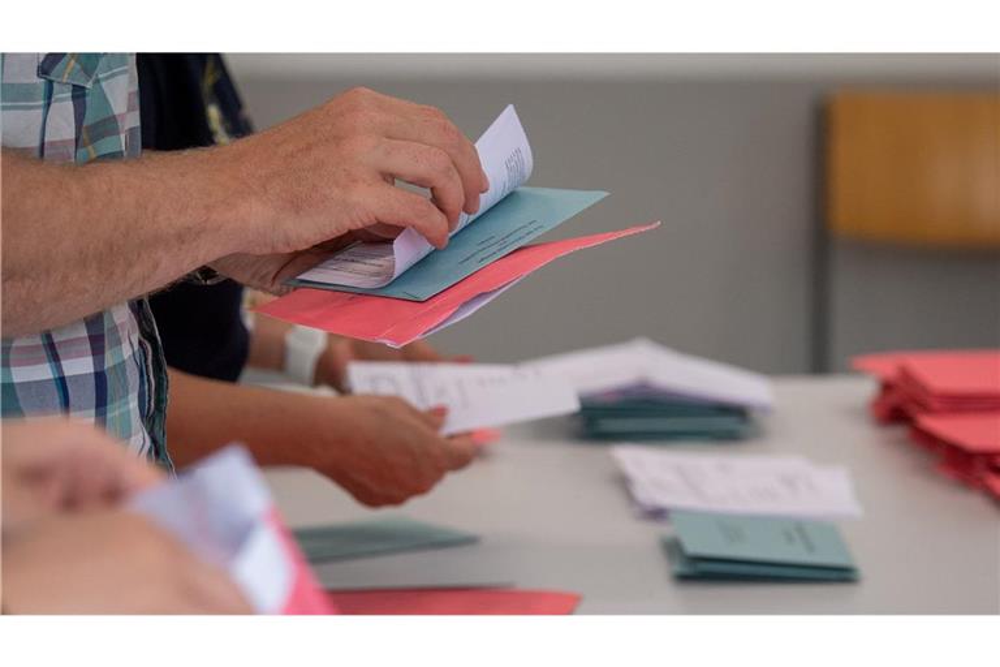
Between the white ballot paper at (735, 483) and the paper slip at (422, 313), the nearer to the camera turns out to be the paper slip.
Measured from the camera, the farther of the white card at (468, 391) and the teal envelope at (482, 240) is the white card.
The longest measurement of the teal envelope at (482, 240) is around 0.18 m.
